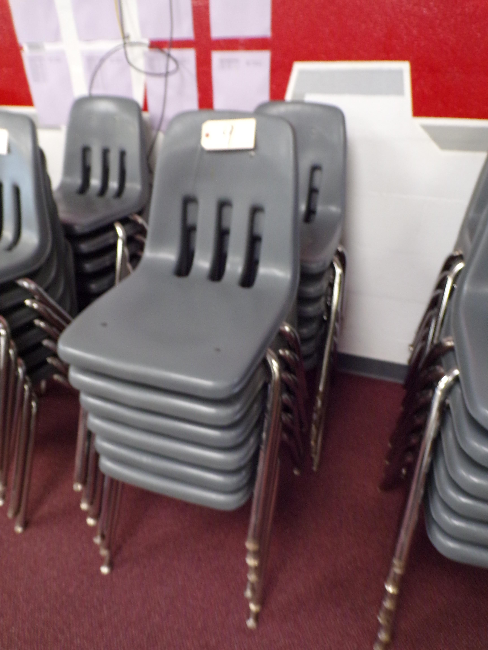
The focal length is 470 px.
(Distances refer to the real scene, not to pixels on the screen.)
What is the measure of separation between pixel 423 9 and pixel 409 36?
67 mm

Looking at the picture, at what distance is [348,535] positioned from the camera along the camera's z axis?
1.27m

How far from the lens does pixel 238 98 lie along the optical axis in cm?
158

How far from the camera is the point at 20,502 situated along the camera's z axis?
1286 mm

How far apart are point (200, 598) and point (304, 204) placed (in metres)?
1.11

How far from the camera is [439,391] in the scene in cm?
84

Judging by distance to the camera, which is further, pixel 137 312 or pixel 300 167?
pixel 300 167

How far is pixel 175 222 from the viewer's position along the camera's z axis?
45.7 inches

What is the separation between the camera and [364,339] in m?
1.82

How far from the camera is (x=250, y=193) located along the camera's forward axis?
3.54 feet

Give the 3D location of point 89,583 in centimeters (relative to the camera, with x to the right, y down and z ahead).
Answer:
(-39, 64, 117)

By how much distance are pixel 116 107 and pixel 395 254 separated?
1098 mm

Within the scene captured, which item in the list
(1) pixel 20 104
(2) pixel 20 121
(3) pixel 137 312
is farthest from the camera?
(1) pixel 20 104

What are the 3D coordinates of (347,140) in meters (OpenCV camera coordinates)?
(0.32, -0.57, 1.45)

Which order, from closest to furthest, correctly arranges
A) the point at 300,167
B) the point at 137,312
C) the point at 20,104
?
the point at 137,312
the point at 300,167
the point at 20,104

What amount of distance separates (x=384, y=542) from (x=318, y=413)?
384mm

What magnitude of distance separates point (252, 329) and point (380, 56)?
97 centimetres

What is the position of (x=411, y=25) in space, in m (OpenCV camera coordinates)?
(0.46, -0.83, 1.29)

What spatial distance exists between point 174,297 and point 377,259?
0.88 meters

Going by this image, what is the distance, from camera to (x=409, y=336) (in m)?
1.75

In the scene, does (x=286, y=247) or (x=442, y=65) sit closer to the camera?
(x=286, y=247)

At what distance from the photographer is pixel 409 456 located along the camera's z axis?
113 cm

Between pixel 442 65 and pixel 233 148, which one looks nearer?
pixel 233 148
